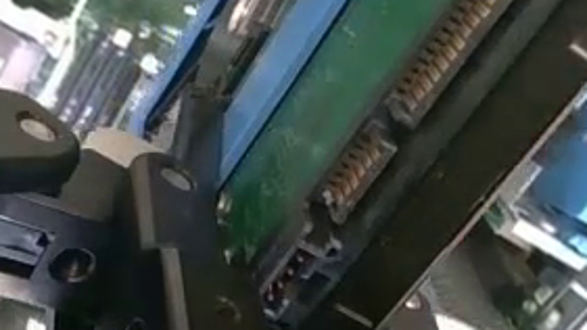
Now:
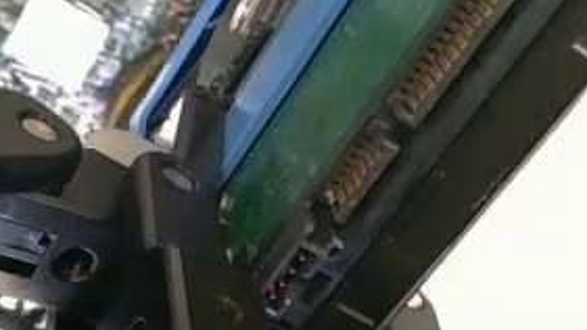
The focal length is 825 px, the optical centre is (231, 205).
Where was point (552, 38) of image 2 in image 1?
on the gripper
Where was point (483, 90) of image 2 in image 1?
moved
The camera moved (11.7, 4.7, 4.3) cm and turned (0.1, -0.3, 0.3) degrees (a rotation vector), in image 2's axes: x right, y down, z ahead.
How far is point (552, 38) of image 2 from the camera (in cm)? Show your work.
Same point in image 1: it moves with the camera, so can't triangulate
Depth ≈ 9.2 cm
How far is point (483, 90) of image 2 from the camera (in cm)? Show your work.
Same point in image 1: it moved, so can't triangulate
Depth ≈ 9.6 cm
